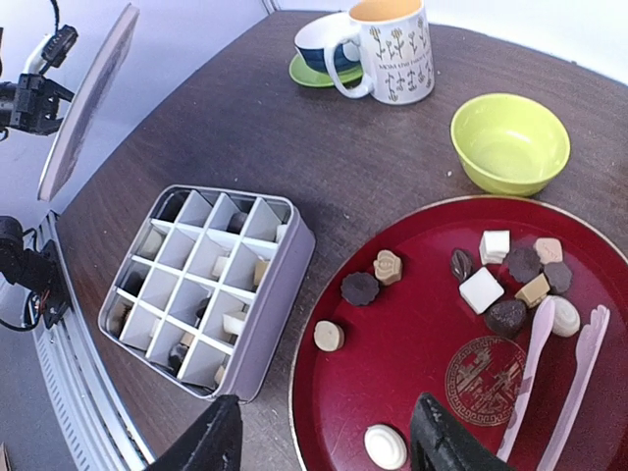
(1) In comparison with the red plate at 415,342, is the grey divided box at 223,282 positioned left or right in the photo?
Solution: Left
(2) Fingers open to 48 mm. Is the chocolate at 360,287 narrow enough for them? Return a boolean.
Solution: True
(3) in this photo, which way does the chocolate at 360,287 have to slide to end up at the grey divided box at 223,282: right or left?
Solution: Left
